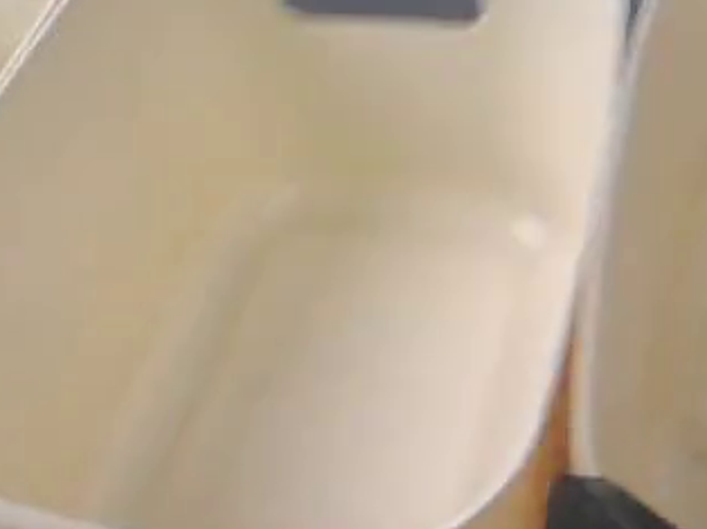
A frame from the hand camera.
Question: Measure the surface at (654, 392) to the surface at (618, 127), straight line. I need it in mm.
Answer: 136

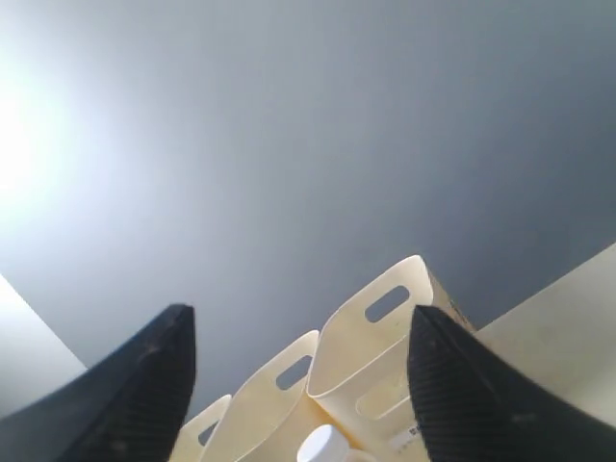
Question: Measure the surface at (88, 258) to the surface at (114, 61), straight line. I need it in mm.
Answer: 477

